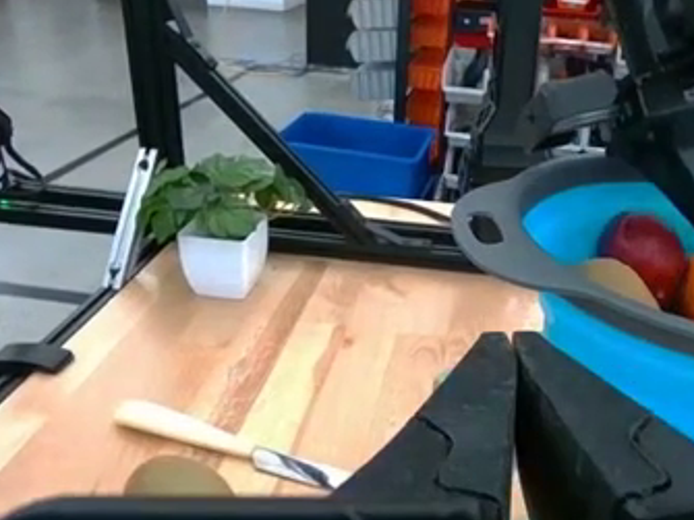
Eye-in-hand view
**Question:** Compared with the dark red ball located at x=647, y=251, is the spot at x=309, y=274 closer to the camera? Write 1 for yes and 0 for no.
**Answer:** 0

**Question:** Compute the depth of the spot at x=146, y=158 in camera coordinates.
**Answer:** Around 727 mm.

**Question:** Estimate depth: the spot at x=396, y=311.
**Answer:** The depth is 654 mm.

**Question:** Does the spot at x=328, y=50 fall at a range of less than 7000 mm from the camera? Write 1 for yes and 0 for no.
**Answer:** 1

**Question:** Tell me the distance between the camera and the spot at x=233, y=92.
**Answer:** Approximately 693 mm.

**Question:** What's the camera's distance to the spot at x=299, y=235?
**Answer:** The spot at x=299, y=235 sits about 752 mm away.

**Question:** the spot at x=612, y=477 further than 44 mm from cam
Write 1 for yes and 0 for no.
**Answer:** 1

